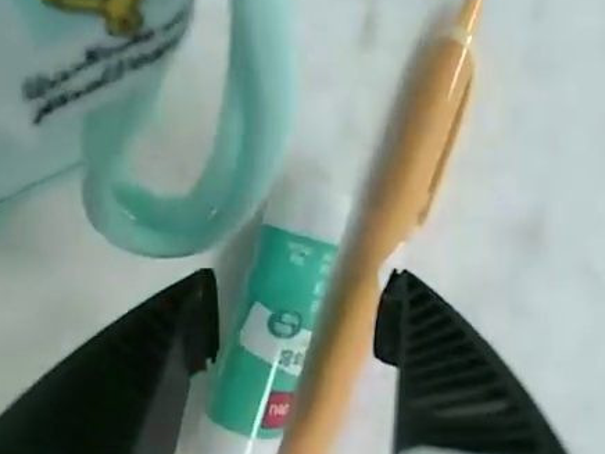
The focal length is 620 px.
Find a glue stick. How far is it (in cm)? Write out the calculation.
Position in the image: (233, 451)
Endpoints: (229, 341), (302, 363)
Span in pixels = sqrt((302 - 229)**2 + (363 - 341)**2) = 76 px
Actual span ~ 1.8 cm
Depth = focal length * actual span / span in pixels = 620 * 1.8 / 76 = 14.7 cm
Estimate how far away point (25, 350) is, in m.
0.155
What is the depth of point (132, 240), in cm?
15.3
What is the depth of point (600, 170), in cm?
17.0
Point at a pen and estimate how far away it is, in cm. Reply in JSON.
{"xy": [397, 197], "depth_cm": 15.8}
